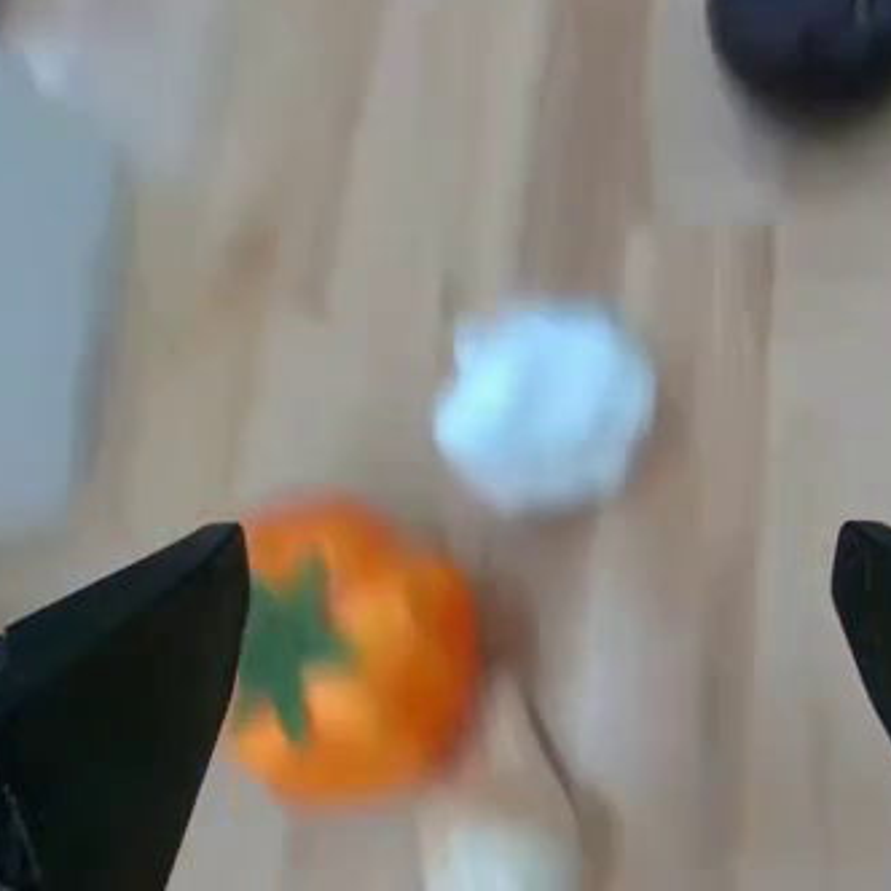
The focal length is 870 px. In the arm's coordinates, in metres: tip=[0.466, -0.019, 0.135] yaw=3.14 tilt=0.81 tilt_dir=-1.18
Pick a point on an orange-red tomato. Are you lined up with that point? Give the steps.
Orange-red tomato: pixel (355, 693)
Where the gripper would land if lowered straight down: (698, 669)
Offset right in the picture: about -0.070 m
Offset up in the picture: about -0.008 m
Picture right, in the arm's axes = (cos(yaw), sin(yaw)) = (cos(3.14), sin(3.14)) = (-1.000, 0.002)
Picture up, in the arm's axes = (-sin(yaw), cos(yaw)) = (-0.002, -1.000)
Move = offset right * picture right + offset up * picture up = -0.070 * (-1.000, 0.002) + (-0.008) * (-0.002, -1.000) = (0.070, 0.008) m
New position = tip + move = (0.466, -0.019) + (0.070, 0.008) = (0.536, -0.011) m
Distance to move = sqrt(0.070^2 + 0.008^2) = 0.070 m
Lined up (within 0.02 m)? 0.070 >= 0.02, so no
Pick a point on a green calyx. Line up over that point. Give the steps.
Green calyx: pixel (296, 640)
Where the gripper would land if lowered straight down: (698, 669)
Offset right in the picture: about -0.085 m
Offset up in the picture: about 0.004 m
Picture right, in the arm's axes = (cos(yaw), sin(yaw)) = (cos(3.14), sin(3.14)) = (-1.000, 0.002)
Picture up, in the arm's axes = (-sin(yaw), cos(yaw)) = (-0.002, -1.000)
Move = offset right * picture right + offset up * picture up = -0.085 * (-1.000, 0.002) + 0.004 * (-0.002, -1.000) = (0.085, -0.004) m
New position = tip + move = (0.466, -0.019) + (0.085, -0.004) = (0.551, -0.023) m
Distance to move = sqrt(0.085^2 + (-0.004)^2) = 0.085 m
Lined up before moving (within 0.02 m)? 0.085 >= 0.02, so no
